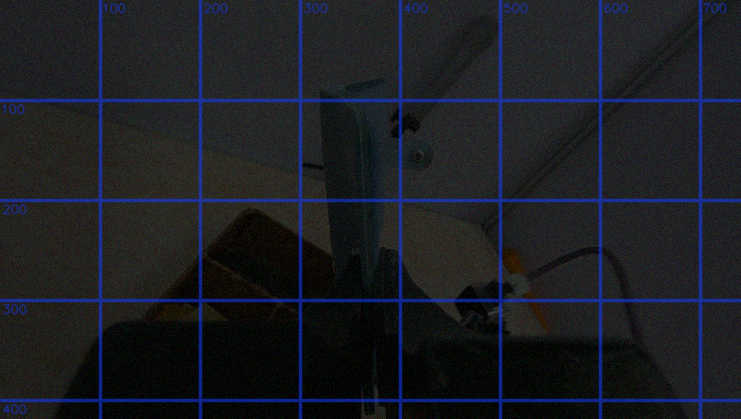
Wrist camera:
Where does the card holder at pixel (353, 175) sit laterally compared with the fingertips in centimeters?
Close to 0.7 cm to the left.

